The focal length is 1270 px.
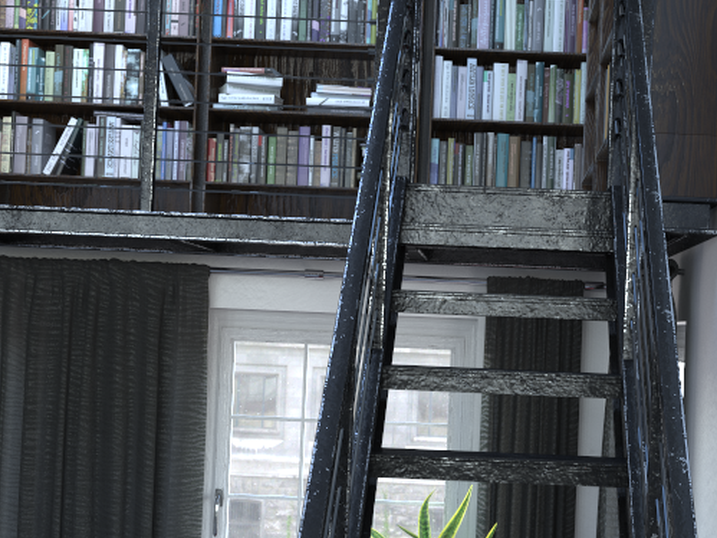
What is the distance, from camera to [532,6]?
5.16 m

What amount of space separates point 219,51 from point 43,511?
2049mm

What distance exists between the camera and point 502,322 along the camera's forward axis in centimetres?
529

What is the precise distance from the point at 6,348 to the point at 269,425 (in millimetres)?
1125

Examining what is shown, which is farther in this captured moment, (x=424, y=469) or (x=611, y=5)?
(x=611, y=5)

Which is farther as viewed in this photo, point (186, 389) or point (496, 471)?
point (186, 389)

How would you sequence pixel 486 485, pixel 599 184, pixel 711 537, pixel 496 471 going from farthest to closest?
pixel 486 485
pixel 599 184
pixel 711 537
pixel 496 471

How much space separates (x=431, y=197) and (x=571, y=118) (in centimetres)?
197

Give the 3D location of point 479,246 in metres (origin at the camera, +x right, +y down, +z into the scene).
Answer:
(0.31, -0.06, 3.29)

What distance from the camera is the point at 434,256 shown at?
5361mm

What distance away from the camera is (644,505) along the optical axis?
2366 mm

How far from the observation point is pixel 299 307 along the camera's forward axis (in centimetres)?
547

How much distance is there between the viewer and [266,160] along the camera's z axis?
17.2ft

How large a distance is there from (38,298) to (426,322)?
1.62 meters

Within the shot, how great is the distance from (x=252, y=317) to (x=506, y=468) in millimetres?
3104

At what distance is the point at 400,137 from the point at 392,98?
46 centimetres

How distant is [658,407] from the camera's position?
7.22 feet

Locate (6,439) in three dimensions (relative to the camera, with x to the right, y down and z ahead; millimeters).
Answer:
(-1444, 708, 5435)

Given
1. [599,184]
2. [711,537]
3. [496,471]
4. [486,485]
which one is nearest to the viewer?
[496,471]

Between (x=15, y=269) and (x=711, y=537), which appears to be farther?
(x=15, y=269)

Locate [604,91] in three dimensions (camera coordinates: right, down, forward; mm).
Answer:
(762, -552, 3920)

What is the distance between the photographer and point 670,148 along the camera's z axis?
132 inches

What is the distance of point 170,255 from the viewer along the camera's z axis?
5.53m
